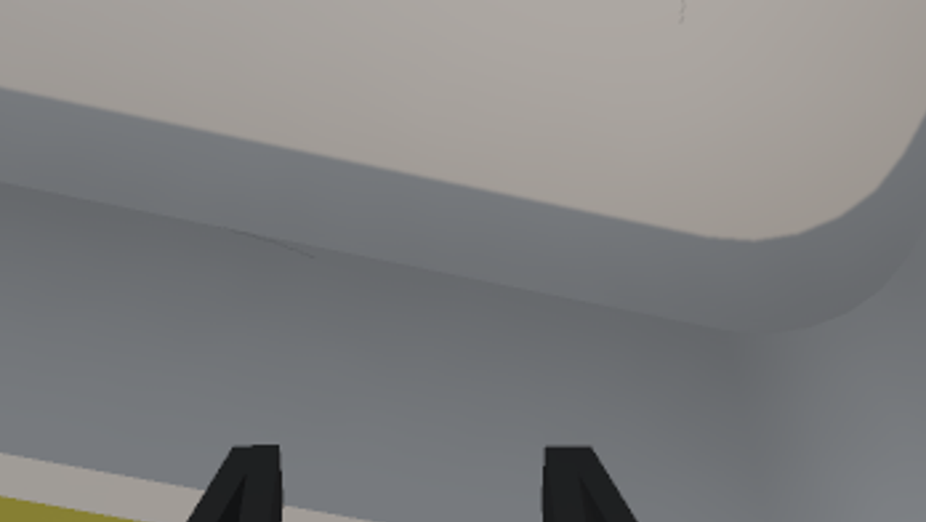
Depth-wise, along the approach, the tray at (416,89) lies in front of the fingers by 6 cm.
